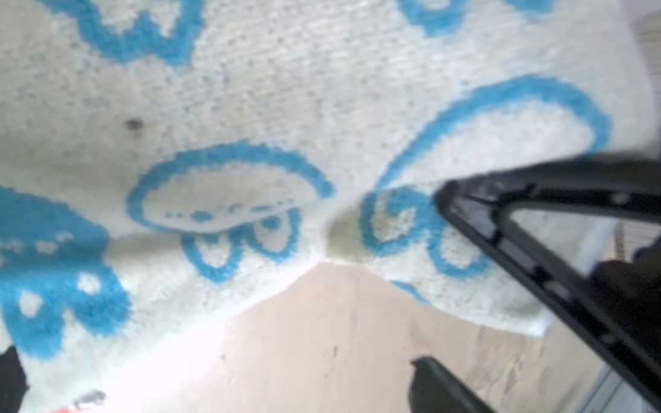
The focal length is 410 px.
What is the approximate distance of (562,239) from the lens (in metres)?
0.132

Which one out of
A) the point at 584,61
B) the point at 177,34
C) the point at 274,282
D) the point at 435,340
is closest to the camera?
the point at 177,34

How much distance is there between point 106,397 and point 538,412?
40.1 centimetres

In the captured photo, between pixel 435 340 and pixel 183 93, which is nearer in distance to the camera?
pixel 183 93

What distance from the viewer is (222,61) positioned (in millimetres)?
85

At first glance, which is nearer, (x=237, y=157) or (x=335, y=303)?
(x=237, y=157)

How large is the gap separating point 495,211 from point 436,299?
0.035 meters

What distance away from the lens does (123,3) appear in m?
0.078

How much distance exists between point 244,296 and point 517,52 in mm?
101

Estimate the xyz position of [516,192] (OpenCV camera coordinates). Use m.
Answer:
(0.046, -0.005, 0.123)

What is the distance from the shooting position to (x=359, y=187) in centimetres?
10.9

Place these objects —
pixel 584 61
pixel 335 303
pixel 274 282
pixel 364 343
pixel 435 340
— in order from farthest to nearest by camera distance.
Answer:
pixel 435 340, pixel 364 343, pixel 335 303, pixel 274 282, pixel 584 61

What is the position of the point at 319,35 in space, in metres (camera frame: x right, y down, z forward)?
(-0.003, -0.035, 0.088)

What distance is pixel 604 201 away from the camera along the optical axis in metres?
0.119

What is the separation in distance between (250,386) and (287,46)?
0.176 m

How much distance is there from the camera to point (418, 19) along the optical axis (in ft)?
0.301

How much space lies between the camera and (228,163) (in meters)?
0.095

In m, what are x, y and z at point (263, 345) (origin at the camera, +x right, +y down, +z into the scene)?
(-0.036, 0.066, 0.217)

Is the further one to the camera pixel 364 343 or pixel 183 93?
pixel 364 343

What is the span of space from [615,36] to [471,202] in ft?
0.152

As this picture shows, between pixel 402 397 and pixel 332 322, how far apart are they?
0.087 m

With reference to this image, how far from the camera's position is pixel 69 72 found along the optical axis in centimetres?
7.9

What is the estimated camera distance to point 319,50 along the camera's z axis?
0.089 metres
